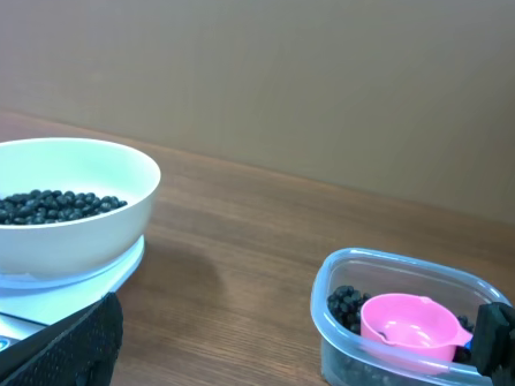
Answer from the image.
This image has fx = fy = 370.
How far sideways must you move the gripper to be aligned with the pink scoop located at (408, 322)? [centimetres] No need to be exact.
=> Roughly 9 centimetres to the right for the pink scoop located at (408, 322).
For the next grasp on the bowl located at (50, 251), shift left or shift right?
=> Left, as far as I can tell.
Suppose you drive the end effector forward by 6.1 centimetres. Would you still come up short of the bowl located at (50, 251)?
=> yes
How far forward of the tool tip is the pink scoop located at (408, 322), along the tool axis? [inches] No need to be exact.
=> 6 inches forward.
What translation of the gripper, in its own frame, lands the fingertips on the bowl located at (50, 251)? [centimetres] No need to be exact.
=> The TCP reaches the bowl located at (50, 251) after a tool-frame translation of 18 centimetres to the left, 8 centimetres down and 14 centimetres forward.
